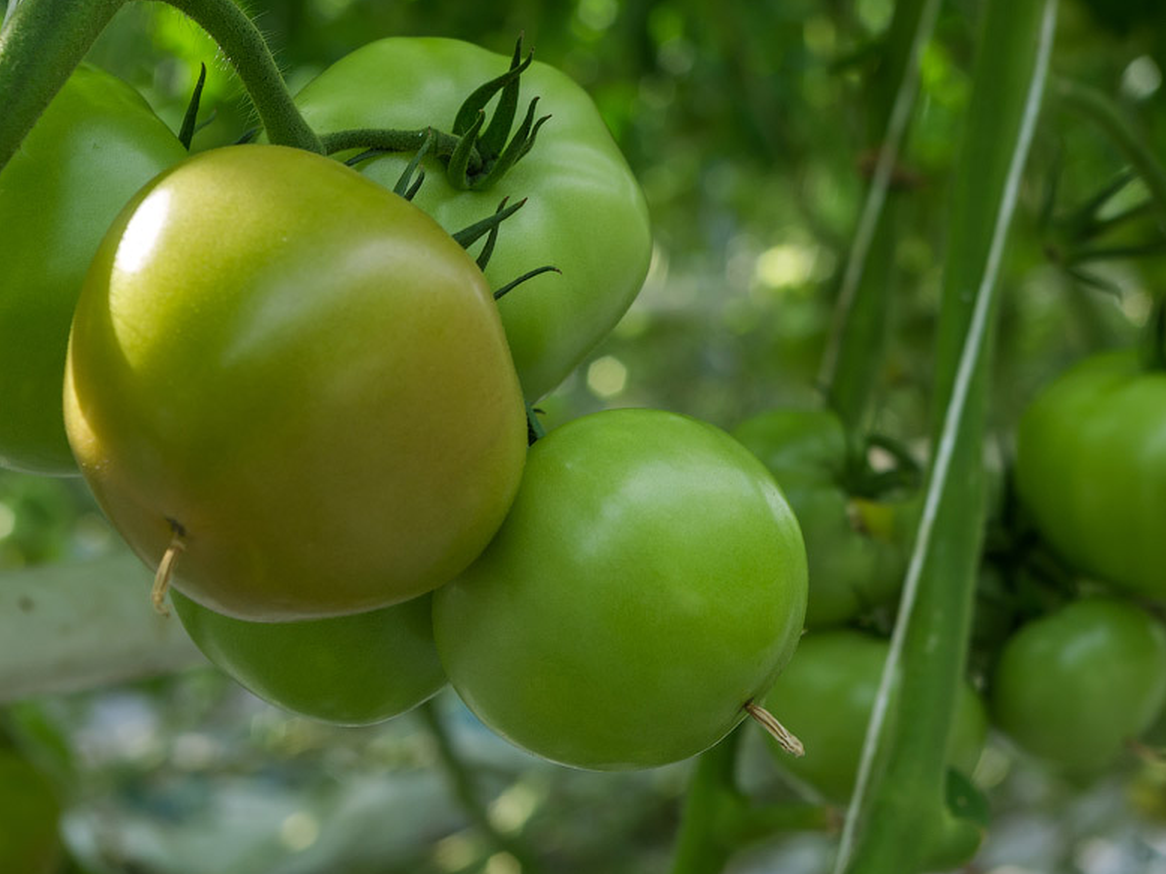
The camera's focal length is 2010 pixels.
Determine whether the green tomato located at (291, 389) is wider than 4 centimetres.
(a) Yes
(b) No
(a)
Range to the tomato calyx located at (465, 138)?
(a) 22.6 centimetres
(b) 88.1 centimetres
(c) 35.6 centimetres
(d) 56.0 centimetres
(c)
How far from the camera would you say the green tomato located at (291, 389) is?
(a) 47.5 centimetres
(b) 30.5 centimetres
(b)
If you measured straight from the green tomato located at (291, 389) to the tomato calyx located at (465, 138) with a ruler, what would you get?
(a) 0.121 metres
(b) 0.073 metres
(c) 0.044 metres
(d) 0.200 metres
(b)
